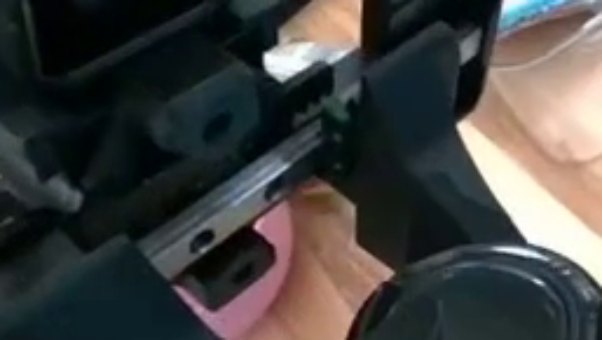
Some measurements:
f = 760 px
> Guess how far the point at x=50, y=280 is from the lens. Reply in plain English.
Looks like 13 cm.
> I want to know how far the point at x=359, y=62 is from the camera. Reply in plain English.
The depth is 19 cm.
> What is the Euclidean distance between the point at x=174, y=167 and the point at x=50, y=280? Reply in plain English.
Close to 4 cm.
